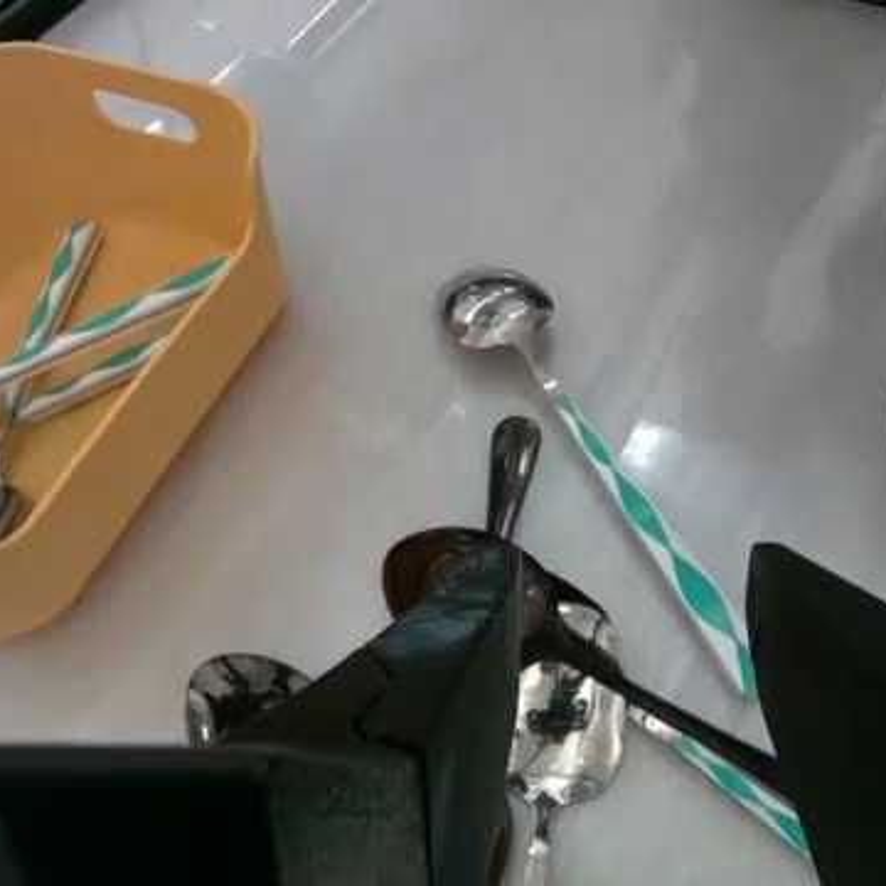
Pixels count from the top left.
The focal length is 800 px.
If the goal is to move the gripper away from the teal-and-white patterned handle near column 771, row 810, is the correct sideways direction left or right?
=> left
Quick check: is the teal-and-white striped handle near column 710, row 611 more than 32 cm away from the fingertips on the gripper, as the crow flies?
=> No
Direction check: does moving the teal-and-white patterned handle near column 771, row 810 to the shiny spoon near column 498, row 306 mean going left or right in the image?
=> left
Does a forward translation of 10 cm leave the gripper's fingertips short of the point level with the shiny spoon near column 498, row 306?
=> Yes
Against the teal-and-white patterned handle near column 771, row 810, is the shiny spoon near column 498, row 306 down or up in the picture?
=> up
